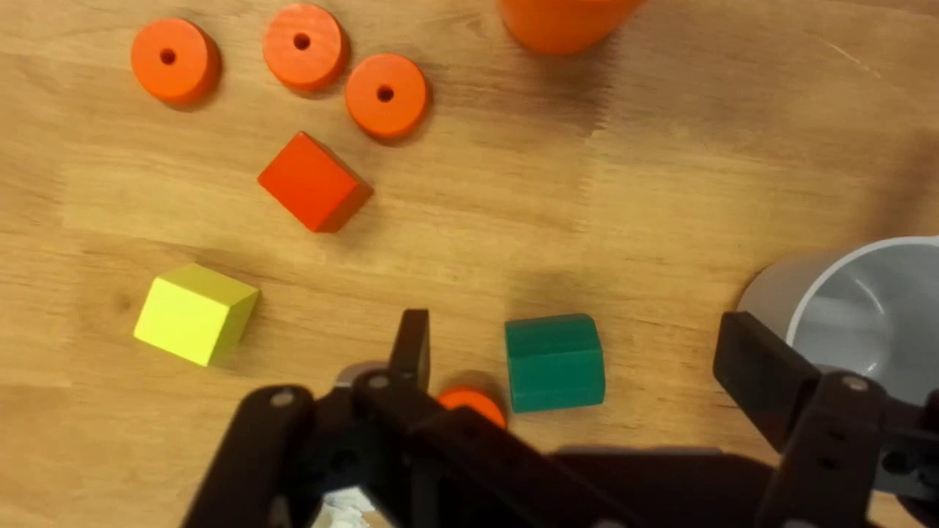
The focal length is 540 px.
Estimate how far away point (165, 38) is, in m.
0.238
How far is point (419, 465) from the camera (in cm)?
9.4
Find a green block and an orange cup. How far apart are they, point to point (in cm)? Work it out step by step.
Green block: at (554, 363), depth ≈ 21.6 cm
Orange cup: at (565, 22), depth ≈ 19.0 cm
Offset in the image plane ≈ 12.5 cm
Depth offset = 21.6 − 19.0 = 2.6 cm
Distance = √(offset in the image plane² + depth offset²) = √(12.5² + 2.6²) = 12.8 cm
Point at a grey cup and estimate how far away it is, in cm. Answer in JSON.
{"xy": [843, 316], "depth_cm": 24.7}
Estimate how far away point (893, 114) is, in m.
0.246
